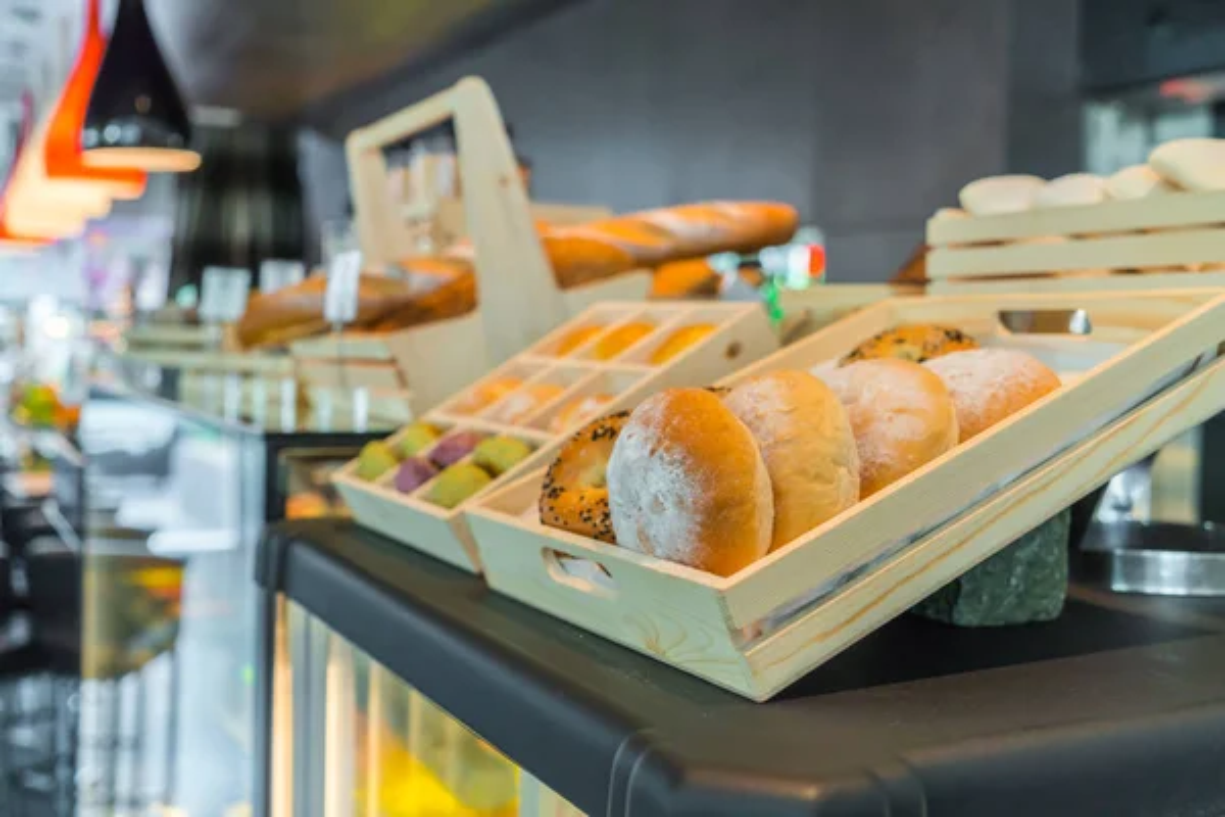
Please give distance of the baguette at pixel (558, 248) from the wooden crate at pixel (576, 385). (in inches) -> Just about 14.6 inches.
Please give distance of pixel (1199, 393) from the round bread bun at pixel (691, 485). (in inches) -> Just about 11.8 inches.
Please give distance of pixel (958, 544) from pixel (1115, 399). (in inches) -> Just about 4.9 inches.
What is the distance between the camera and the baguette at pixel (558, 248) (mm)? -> 1820 millimetres, roughly.
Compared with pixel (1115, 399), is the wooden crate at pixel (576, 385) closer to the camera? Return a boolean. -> false
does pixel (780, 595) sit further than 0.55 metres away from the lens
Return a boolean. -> true
